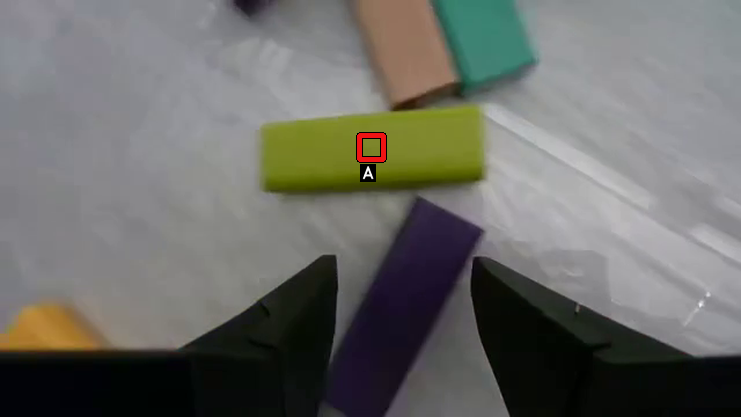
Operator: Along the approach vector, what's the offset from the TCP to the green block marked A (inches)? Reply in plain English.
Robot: The gripper's remaining advance to be level with the green block marked A is 1.2 inches.
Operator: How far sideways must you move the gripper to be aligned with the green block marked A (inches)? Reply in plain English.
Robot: The TCP must translate sideways to align with the green block marked A, by 0.4 inches left.
